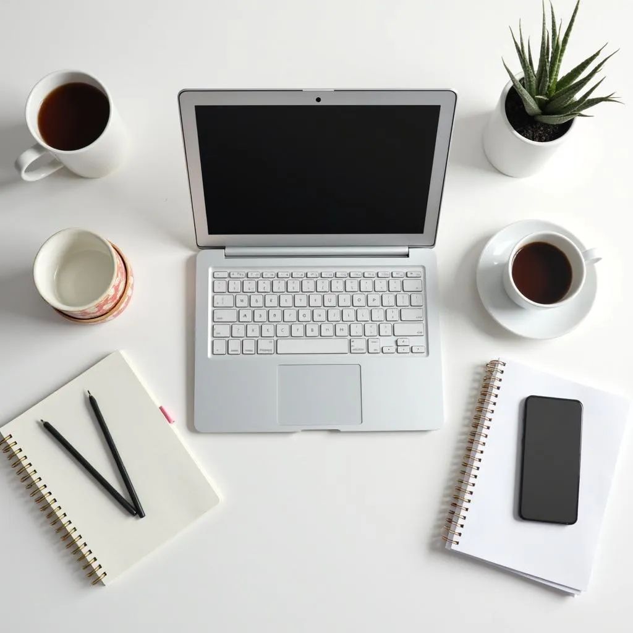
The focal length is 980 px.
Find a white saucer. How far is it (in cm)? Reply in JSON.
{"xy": [513, 311], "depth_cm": 123.7}
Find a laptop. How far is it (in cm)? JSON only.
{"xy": [318, 257], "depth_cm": 125.4}
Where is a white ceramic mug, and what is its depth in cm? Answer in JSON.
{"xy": [78, 157], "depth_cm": 122.1}
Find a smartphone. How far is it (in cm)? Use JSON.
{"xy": [550, 460], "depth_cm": 120.6}
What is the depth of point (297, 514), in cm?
120.2
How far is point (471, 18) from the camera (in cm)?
133.2
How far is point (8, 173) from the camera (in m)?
1.28
